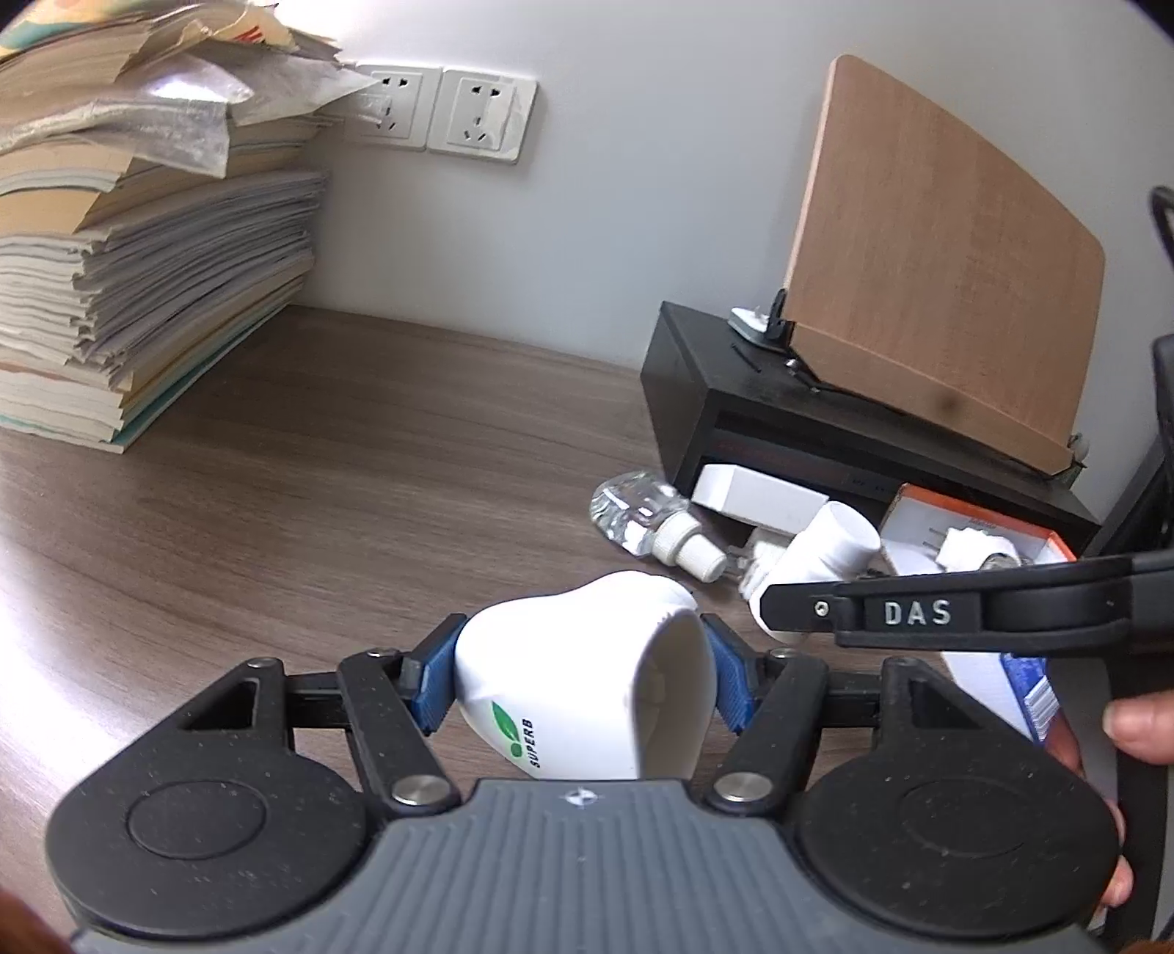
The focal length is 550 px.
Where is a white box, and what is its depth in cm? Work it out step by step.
Position in the image: (756, 498)
Edge pixels: (751, 524), (767, 475)
Span in pixels = √((767 − 751)² + (524 − 475)²) = 52 px
Real span ≈ 2.7 cm
Depth = focal length × real span / span in pixels = 550 × 2.7 / 52 = 28.6 cm
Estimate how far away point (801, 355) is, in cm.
34.9
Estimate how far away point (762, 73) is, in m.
0.357
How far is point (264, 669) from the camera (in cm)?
8.5
